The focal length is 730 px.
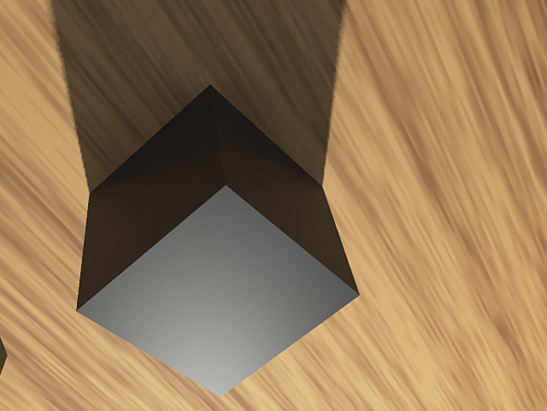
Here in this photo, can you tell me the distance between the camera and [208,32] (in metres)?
0.17

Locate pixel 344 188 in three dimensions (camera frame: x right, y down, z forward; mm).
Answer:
(20, -5, 207)

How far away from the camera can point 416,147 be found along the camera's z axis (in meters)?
0.20

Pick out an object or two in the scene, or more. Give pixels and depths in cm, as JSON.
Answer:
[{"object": "cube", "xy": [212, 248], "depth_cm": 15.5}]

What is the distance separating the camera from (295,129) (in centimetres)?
19.4

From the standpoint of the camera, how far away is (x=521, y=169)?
0.696 ft

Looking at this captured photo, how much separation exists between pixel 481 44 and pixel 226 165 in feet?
0.26

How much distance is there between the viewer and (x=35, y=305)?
21.6 centimetres

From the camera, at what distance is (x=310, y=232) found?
0.17 metres

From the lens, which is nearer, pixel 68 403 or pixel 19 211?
pixel 19 211

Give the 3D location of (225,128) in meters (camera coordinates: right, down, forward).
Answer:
(-0.011, -0.018, 0.169)

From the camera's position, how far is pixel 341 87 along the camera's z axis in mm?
188

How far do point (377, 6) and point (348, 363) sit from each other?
12.7 cm

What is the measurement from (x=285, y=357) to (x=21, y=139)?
11.2 centimetres

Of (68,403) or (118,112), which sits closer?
(118,112)

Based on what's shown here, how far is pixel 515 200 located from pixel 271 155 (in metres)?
0.08

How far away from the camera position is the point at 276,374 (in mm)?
249

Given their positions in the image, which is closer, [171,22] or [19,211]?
[171,22]
